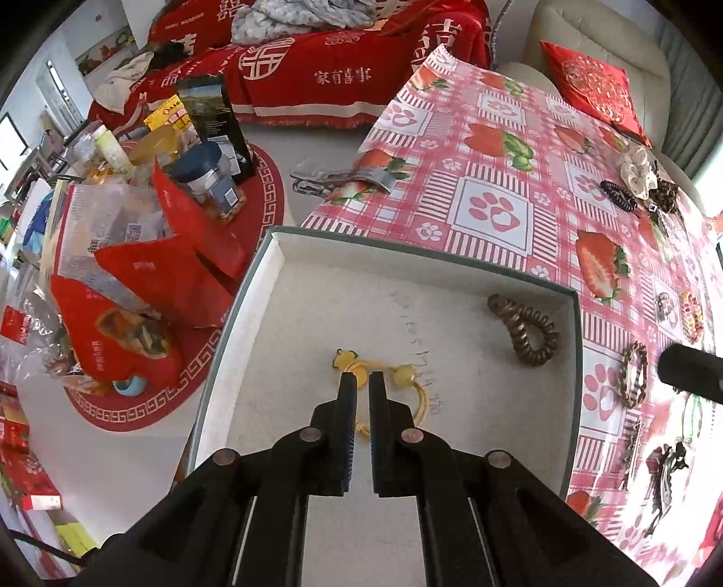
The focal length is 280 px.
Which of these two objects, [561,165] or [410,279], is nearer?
[410,279]

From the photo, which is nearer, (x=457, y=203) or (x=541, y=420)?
(x=541, y=420)

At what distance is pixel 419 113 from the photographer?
280 millimetres

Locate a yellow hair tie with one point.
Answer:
(393, 384)

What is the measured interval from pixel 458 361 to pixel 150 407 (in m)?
0.48

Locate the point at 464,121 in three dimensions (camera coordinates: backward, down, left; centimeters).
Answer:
(-27.2, -23.1, -12.4)

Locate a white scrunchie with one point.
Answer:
(637, 169)

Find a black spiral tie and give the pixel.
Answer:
[617, 194]

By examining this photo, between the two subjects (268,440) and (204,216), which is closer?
(268,440)

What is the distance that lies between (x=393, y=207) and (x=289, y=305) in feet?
0.39

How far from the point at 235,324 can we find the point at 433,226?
6.33 inches

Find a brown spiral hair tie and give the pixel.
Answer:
(527, 332)

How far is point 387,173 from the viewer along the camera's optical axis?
0.23 metres

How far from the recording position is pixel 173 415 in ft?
1.13

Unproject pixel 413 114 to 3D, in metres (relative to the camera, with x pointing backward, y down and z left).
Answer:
(-0.279, -0.240, -0.060)

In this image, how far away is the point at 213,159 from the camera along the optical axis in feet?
1.19

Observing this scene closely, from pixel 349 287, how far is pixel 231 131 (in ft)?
1.47

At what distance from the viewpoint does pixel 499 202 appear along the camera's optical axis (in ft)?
0.71

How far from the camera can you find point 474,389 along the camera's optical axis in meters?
0.16

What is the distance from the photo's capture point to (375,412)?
9.2 cm

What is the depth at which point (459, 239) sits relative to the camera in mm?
204
